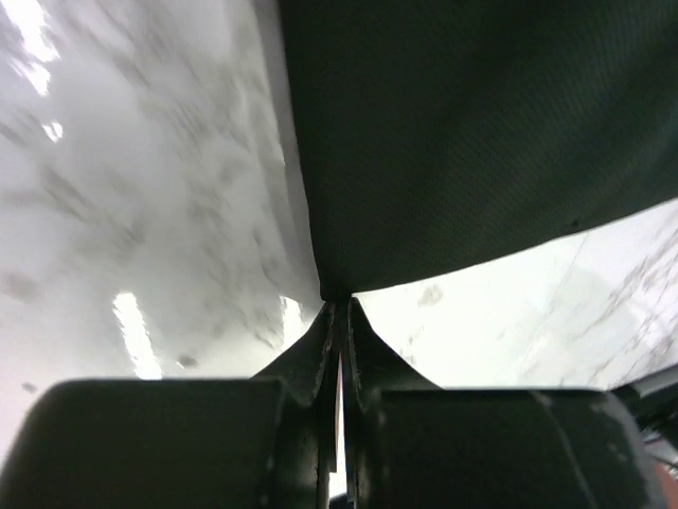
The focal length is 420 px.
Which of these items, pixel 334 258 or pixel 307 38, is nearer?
pixel 307 38

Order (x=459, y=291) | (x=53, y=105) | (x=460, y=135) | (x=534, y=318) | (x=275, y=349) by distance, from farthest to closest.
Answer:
(x=534, y=318) > (x=459, y=291) > (x=275, y=349) > (x=460, y=135) > (x=53, y=105)

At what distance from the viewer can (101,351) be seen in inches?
4.92

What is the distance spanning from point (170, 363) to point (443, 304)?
0.109 meters

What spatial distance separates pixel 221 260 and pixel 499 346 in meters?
0.161

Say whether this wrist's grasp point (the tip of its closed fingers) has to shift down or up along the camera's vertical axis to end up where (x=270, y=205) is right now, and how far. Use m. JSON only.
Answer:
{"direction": "up", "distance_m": 0.033}

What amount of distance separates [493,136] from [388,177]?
0.121 ft

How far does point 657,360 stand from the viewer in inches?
13.58

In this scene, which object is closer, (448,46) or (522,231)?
(448,46)

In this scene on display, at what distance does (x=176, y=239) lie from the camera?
112 millimetres

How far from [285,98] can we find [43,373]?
107mm

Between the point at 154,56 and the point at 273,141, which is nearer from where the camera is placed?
the point at 154,56

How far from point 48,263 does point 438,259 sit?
0.123 m

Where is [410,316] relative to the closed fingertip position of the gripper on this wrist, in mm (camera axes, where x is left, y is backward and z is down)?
(-29, -24, 7)

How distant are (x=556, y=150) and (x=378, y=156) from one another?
6.9cm

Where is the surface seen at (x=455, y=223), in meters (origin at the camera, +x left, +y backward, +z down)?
(-0.040, -0.150, -0.012)

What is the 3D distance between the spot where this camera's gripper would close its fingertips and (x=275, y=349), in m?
0.029

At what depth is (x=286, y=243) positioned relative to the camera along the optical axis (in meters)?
0.126

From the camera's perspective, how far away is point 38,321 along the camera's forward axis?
0.111 m

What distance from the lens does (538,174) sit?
0.149 metres

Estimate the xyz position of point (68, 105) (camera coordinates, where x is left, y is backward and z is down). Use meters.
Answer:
(0.057, -0.084, -0.031)

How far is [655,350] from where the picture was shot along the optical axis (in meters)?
0.327

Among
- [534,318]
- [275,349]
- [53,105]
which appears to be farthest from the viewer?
[534,318]

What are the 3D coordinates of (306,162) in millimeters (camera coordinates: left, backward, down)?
(10, -114, -26)

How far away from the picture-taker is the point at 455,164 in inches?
5.32

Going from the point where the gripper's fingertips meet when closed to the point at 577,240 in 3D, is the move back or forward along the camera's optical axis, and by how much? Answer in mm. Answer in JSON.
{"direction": "forward", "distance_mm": 37}

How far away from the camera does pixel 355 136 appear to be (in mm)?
117
